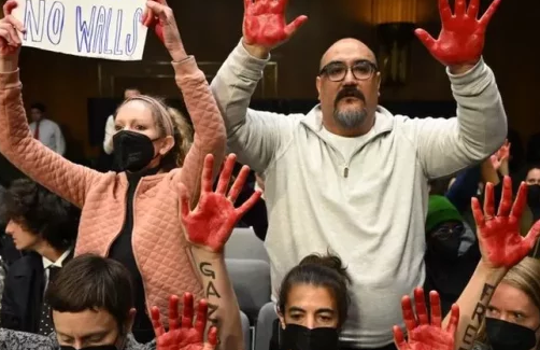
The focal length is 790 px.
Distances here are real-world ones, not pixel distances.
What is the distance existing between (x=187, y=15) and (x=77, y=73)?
1518 millimetres

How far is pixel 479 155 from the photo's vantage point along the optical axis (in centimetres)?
194

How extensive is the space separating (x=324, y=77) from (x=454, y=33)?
37 centimetres

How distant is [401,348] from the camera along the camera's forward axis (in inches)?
59.1

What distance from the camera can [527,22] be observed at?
9.65m

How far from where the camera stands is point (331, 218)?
1975 millimetres

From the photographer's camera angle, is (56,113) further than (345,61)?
Yes

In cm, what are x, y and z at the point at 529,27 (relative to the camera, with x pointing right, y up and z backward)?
(318, 180, -965)

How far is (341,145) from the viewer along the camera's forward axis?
6.65ft

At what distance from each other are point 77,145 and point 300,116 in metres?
8.03

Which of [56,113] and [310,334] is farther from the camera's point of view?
[56,113]

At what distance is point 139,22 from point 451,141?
900 mm

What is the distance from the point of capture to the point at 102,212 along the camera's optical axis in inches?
82.3

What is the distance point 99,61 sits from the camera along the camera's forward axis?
972 cm

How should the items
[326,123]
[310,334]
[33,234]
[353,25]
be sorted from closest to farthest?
[310,334]
[326,123]
[33,234]
[353,25]

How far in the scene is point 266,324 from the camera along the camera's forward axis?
268 cm

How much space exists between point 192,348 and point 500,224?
654 mm

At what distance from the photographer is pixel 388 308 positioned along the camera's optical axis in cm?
193

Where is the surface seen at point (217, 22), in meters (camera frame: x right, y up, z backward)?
(-0.62, 1.83, -9.58)

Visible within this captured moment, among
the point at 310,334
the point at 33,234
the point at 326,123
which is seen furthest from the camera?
the point at 33,234

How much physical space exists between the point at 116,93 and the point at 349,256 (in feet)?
26.4

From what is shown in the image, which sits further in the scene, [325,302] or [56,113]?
[56,113]

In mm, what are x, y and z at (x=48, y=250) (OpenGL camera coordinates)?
(-765, -261, -2742)
